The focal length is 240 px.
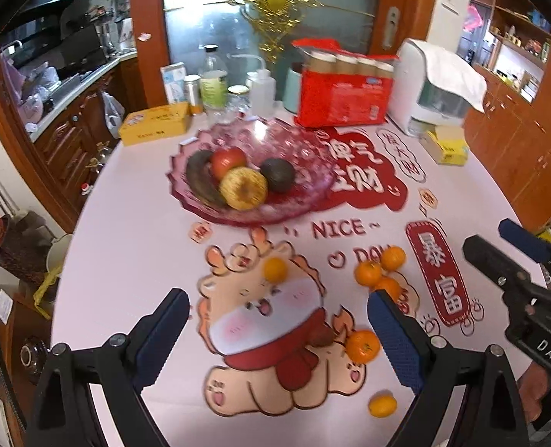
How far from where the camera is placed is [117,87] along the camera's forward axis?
138.2cm

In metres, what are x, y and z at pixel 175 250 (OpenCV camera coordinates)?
(-0.153, 0.041, 0.337)

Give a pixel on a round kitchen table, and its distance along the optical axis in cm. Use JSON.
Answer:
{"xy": [131, 236], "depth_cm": 34.6}

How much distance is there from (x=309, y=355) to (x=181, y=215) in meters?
0.294

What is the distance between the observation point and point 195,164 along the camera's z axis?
0.357 m

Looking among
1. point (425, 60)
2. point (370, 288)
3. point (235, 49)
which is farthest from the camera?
point (235, 49)

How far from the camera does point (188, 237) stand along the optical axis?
353 millimetres

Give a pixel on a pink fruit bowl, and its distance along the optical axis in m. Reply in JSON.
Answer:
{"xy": [308, 202], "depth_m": 0.329}

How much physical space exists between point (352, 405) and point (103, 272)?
0.416 m

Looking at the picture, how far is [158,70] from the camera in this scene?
50.2cm

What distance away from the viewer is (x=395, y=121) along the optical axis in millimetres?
599

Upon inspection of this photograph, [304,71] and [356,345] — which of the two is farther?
[304,71]

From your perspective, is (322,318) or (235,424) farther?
(322,318)

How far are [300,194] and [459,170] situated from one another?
0.532 meters

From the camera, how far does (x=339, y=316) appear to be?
0.291m

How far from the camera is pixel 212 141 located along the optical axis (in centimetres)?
42.7

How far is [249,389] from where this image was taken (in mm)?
230

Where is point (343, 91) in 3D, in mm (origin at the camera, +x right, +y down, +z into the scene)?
(161, -314, 482)

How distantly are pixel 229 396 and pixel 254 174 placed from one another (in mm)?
308
